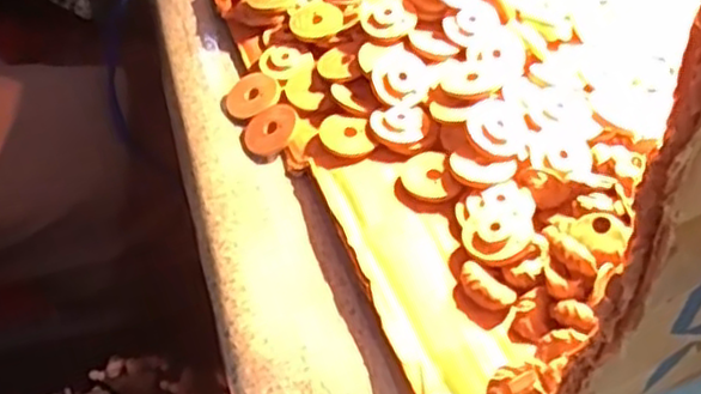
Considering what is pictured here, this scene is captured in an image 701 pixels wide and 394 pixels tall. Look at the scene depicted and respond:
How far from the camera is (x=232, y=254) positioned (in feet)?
1.10

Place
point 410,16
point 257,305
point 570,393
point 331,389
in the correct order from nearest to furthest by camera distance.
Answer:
point 570,393, point 331,389, point 257,305, point 410,16

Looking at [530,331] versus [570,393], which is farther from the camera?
[530,331]

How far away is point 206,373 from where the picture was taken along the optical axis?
0.57 m

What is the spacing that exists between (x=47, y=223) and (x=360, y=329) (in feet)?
1.19

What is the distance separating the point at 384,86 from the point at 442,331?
0.13 m

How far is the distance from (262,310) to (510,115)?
0.14m

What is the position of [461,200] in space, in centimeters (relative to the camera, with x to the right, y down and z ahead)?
(4.6, 0.1, 33.5)

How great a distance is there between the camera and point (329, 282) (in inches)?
12.78

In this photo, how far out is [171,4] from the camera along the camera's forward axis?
47.2 cm

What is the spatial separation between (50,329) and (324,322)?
13.46 inches

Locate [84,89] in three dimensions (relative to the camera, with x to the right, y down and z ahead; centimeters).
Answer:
(-19.2, -7.8, 59.1)

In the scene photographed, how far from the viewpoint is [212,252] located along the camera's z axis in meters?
0.34

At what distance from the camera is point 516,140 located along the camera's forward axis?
343 millimetres

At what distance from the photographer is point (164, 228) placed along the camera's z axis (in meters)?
0.62

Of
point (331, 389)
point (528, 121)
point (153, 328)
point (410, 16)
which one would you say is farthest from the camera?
point (153, 328)

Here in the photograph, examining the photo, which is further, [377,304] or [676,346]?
[377,304]

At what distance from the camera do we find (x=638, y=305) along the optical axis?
18.7 cm

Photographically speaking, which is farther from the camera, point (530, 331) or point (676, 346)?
point (530, 331)

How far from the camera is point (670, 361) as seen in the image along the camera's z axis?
254 mm

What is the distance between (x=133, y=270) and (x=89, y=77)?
0.15 metres

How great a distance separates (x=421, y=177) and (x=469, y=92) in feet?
0.15

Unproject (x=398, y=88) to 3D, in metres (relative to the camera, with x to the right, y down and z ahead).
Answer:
(0.022, -0.050, 0.371)
